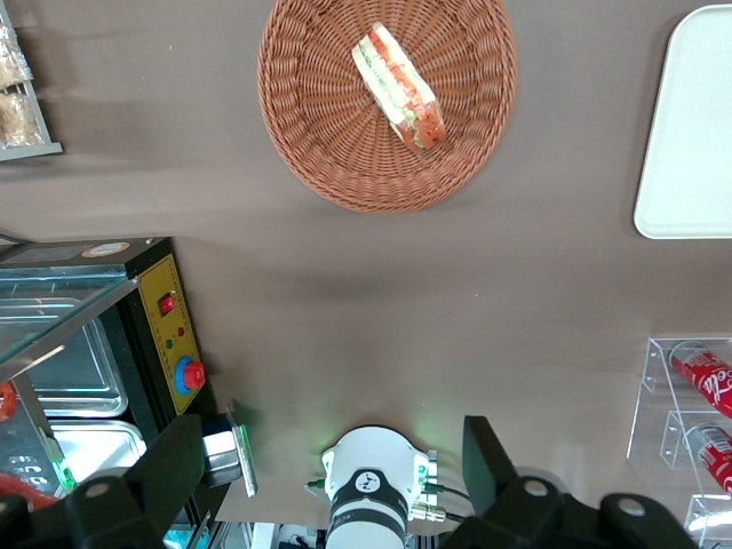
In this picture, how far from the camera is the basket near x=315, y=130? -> 22.7 inches.
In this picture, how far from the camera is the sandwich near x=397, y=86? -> 18.2 inches.
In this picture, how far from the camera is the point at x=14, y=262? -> 24.3 inches.
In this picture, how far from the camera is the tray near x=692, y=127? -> 21.3 inches.
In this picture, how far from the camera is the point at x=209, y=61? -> 22.4 inches.
